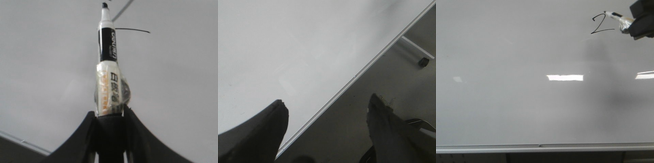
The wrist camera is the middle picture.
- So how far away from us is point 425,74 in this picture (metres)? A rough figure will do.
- Close to 1.19 metres.
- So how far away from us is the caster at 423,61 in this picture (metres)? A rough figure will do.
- Close to 1.19 metres.
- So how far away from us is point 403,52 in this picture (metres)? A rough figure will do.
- Close to 1.26 metres.
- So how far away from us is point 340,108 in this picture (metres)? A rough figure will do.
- Close to 1.15 metres.
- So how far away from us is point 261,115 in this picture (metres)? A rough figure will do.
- Close to 0.09 metres.
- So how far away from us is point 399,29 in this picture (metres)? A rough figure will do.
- Close to 0.52 metres.
